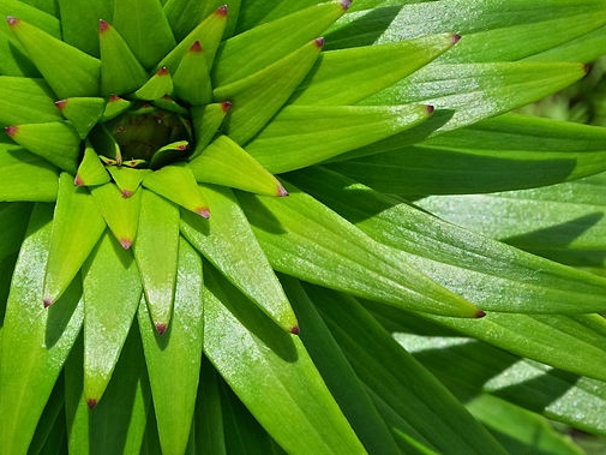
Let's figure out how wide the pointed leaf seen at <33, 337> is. 1.4 cm.
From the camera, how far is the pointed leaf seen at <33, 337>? 27.5 cm.
